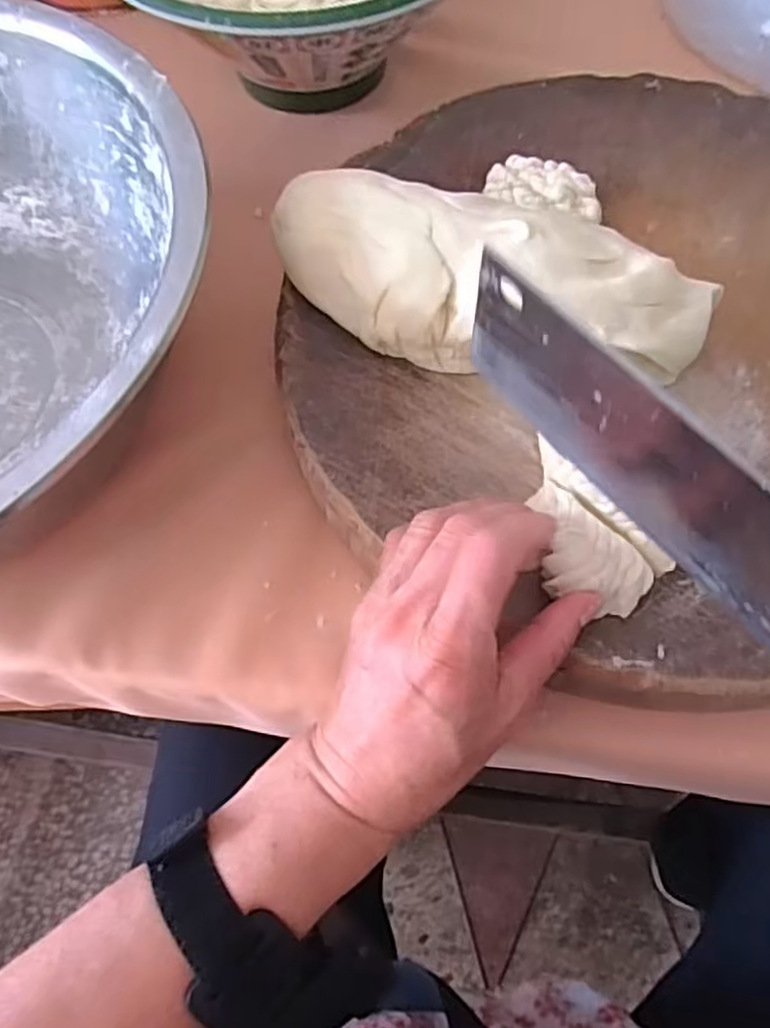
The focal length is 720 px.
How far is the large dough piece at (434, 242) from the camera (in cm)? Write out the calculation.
Edges: (275, 245), (706, 335)
True size ≈ 19.8 cm
Size in the image = √((706 - 275)² + (335 - 245)²) = 440 px
Depth = focal length × true size / size in the image = 720 × 19.8 / 440 = 32.4 cm
